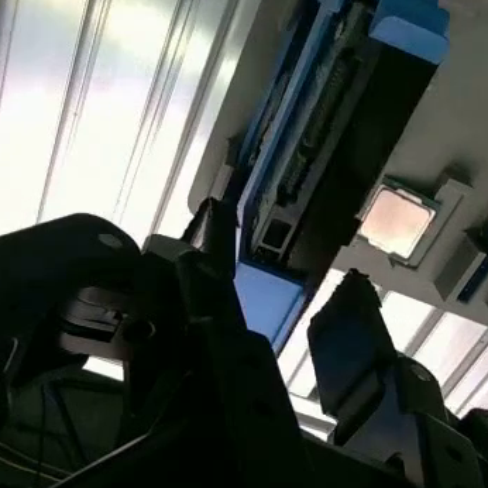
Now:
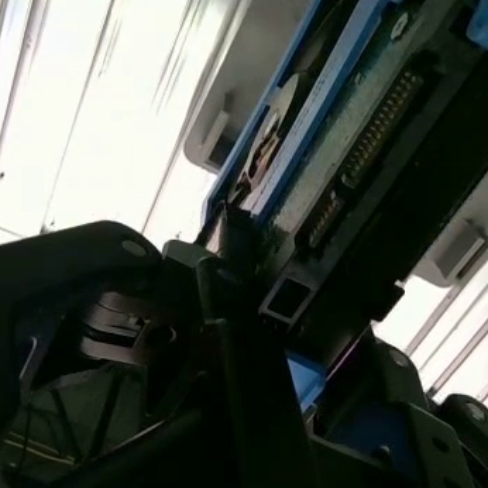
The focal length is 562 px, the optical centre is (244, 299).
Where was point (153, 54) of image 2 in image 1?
[133, 90]
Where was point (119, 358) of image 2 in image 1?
on the gripper
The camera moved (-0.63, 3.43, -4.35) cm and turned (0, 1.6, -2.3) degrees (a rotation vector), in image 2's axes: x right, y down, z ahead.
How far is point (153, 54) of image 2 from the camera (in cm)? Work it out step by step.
Same point in image 1: (133, 90)
Lens distortion: small
With the camera's turn undone = (133, 90) rotated by (0, -1.6, 2.3) degrees = (125, 84)
Disparity in y = 84 - 54 = 30 px
Pixels from centre = 84 - 299 = -215 px
Depth = (focal length * move down - pixels from centre * move ahead) / disparity = (562 * 3.43 - (-215) * (-4.35)) / 30 = (1927.66 - 935.25) / 30 = 992.41 / 30 = 33.1 cm
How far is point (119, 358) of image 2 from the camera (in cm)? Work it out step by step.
Same point in image 1: it moves with the camera, so can't triangulate
Depth: about 10.7 cm
